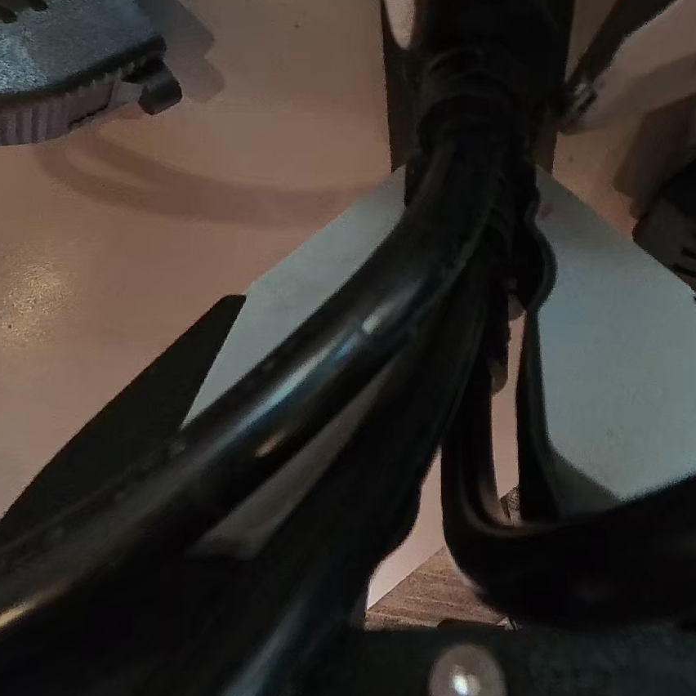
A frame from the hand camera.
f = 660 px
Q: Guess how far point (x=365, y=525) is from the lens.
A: approx. 7.0cm
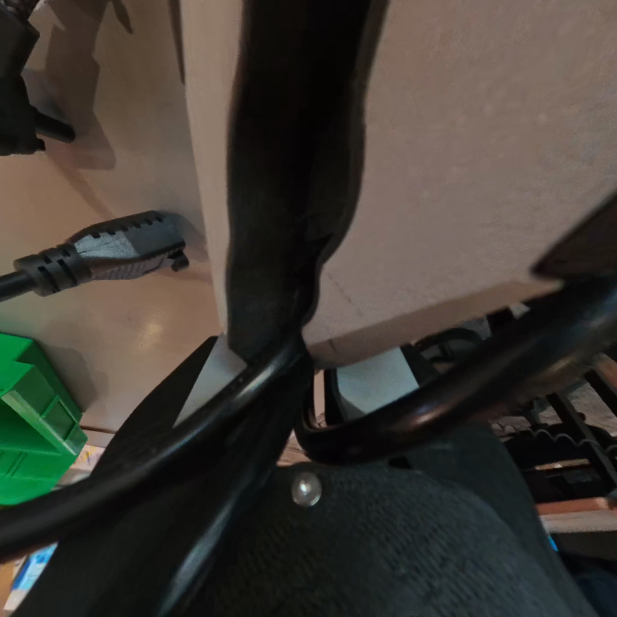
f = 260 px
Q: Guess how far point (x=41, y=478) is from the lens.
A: approx. 31.0cm
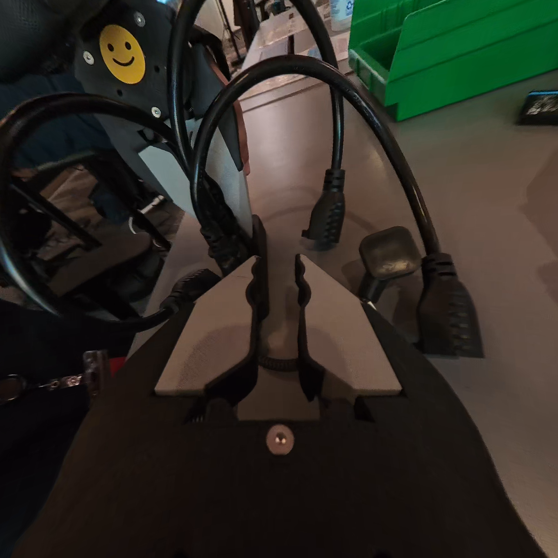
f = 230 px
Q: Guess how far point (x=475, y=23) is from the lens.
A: approx. 23.4cm
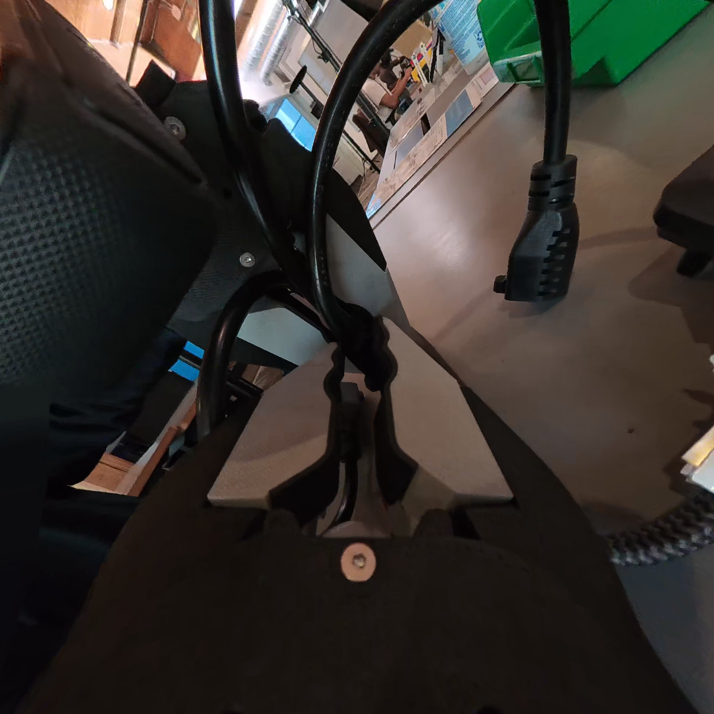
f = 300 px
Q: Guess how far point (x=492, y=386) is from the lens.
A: approx. 16.2cm
